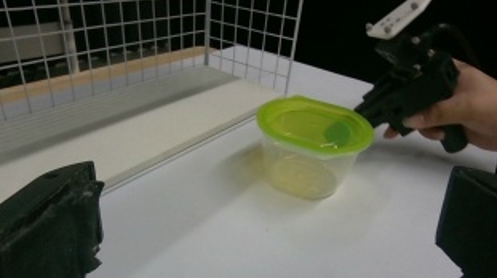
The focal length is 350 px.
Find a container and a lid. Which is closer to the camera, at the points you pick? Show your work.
Container: pixel (317, 158), depth: about 28.8 cm
Lid: pixel (320, 128), depth: about 35.9 cm
Comparison: 28.8 < 35.9
Answer: container
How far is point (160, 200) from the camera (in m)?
0.299
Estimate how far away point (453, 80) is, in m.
0.331
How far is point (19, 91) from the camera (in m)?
0.482
